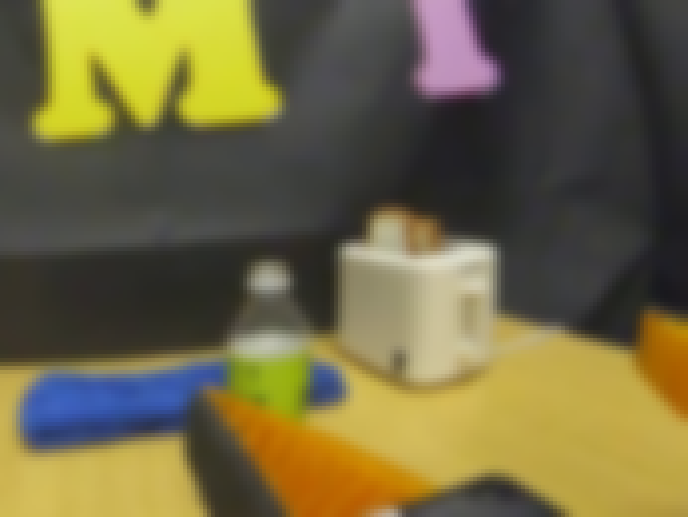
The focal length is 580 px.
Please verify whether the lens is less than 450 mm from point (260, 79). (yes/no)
no

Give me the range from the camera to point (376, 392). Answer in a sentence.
The depth is 642 mm.

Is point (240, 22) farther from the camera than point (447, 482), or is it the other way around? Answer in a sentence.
Point (240, 22), it's more distant.

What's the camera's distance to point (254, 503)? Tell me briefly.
Depth: 105 mm.

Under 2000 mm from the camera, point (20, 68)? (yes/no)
yes

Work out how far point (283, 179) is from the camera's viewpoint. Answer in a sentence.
Point (283, 179) sits about 772 mm away.

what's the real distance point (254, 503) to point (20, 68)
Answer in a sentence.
That's roughly 754 mm.

